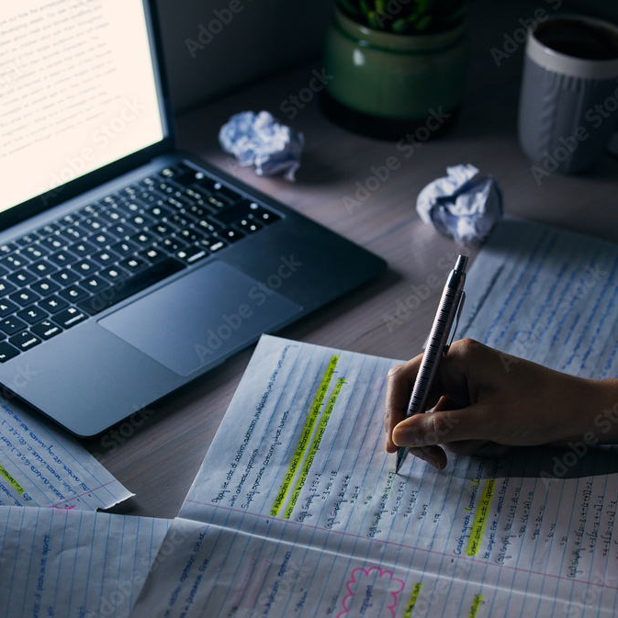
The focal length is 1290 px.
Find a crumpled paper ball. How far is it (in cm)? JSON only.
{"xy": [462, 204], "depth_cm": 96.2}
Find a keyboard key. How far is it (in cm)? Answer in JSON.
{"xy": [131, 286], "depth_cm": 87.8}
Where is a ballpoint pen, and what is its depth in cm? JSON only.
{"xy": [436, 343], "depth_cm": 75.9}
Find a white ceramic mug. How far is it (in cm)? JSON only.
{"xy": [575, 92], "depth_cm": 99.6}
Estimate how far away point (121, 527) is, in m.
0.735
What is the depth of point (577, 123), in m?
1.015
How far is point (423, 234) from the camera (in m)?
0.969
